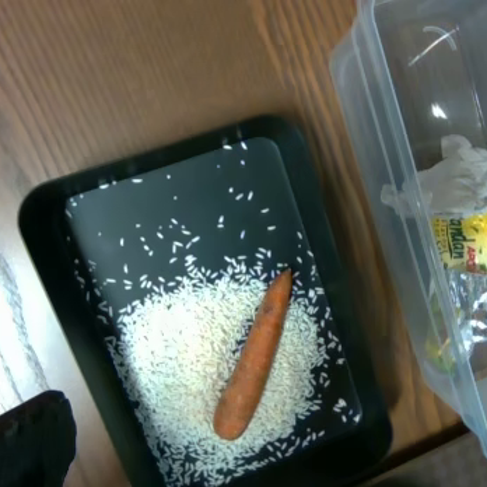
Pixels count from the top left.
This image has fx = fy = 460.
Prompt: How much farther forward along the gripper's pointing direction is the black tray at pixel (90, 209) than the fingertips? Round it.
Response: 23 cm

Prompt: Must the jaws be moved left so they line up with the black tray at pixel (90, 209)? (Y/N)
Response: Y

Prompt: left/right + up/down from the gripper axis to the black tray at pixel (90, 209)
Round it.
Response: 14 cm left, 4 cm down

